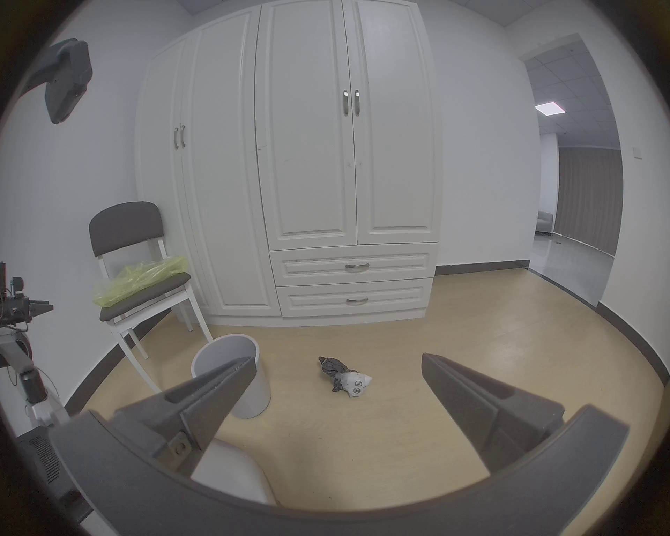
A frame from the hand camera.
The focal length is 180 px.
In terms of depth, which comes first from the camera: the surface at (440, 265) or the surface at (337, 289)? Answer in a sentence.
Answer: In this photo, of the surface at (440, 265) and the surface at (337, 289), the one closer to the camera is the surface at (337, 289).
The surface at (180, 235) and the surface at (224, 147): which one is nearer to the camera? Answer in a sentence.
Answer: Of the surface at (180, 235) and the surface at (224, 147), the shallower in depth is the surface at (224, 147).
quick q: the surface at (341, 315) under 70 cm from the cam? (yes/no)
Answer: no
Depth to the surface at (467, 198), please. Round it. Answer in a sentence.
Answer: Relative to the camera, the surface at (467, 198) sits at a depth of 119 cm.
The surface at (400, 317) — depth? Round it. Answer in a sentence.
Answer: In camera coordinates, the surface at (400, 317) has a depth of 95 cm.
